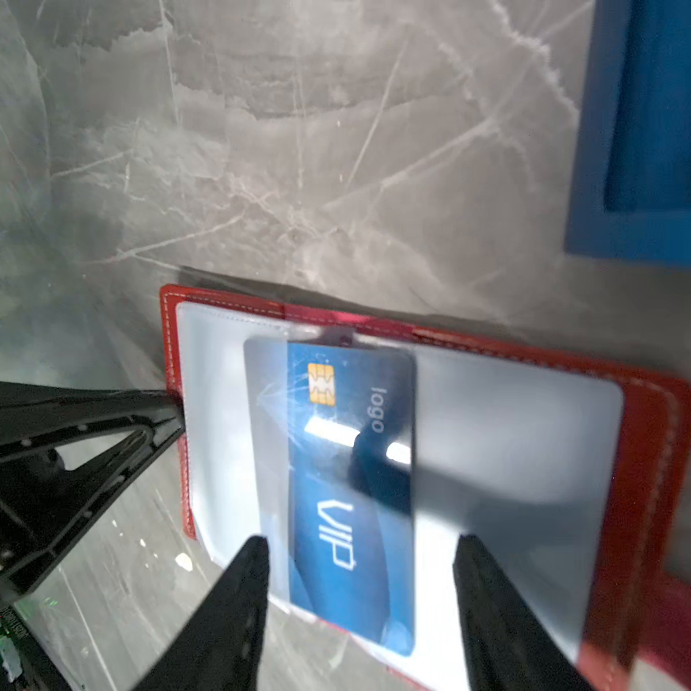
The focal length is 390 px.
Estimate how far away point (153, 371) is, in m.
0.171
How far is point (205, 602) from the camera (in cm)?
7.5
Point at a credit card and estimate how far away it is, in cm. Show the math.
Position in the image: (350, 387)
Edges: (350, 348), (351, 631)
Size in pixels = √((351 - 350)² + (631 - 348)²) = 283 px
Actual size ≈ 8.9 cm
Distance from the camera = focal length · actual size / size in pixels = 390 · 8.9 / 283 = 12.3 cm
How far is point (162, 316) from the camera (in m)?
0.154
